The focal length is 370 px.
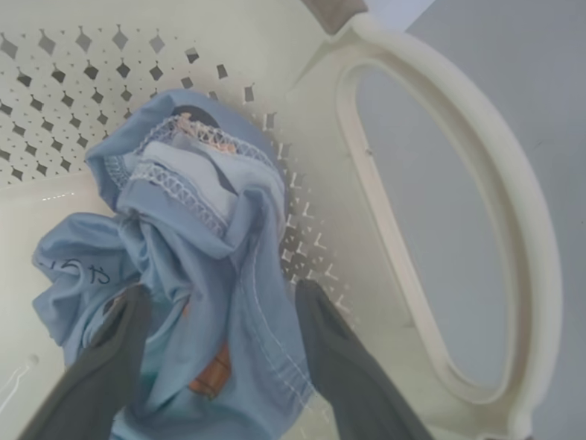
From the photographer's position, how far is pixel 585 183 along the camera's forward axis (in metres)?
0.338

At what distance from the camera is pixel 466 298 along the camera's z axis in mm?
274

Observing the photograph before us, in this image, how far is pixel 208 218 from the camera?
10.4 centimetres

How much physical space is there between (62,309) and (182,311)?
5.7cm

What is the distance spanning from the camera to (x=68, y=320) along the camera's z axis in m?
0.125

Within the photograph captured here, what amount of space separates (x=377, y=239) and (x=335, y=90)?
4.0 centimetres

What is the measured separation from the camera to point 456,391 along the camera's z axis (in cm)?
9.6

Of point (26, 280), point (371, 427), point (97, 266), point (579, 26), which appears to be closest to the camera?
point (371, 427)

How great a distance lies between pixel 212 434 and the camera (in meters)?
0.112

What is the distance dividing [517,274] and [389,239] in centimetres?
3.1

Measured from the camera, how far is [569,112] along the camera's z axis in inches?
13.70

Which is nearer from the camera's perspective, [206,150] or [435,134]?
[206,150]

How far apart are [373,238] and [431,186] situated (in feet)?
0.640

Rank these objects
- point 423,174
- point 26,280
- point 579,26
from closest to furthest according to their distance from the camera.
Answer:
point 26,280 → point 423,174 → point 579,26

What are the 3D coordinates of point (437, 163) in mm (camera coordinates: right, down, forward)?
(103, -41, 287)

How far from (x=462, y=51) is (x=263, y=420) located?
318 mm

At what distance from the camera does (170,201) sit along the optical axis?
0.101m

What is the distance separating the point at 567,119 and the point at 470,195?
13.3cm

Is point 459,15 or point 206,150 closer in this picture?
point 206,150

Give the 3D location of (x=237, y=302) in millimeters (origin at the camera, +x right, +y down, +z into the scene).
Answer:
(-17, 25, 109)

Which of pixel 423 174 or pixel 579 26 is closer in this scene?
pixel 423 174

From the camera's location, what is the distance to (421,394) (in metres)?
0.106

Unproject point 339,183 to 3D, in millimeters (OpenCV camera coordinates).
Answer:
(13, -10, 106)
